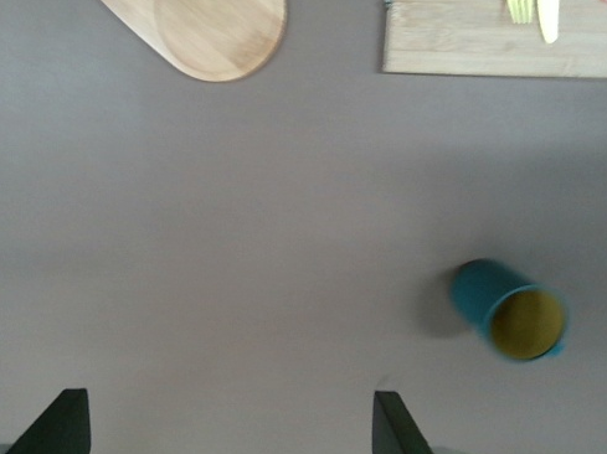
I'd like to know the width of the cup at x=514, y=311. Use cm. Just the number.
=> 7.6
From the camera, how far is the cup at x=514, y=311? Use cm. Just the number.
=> 52.3
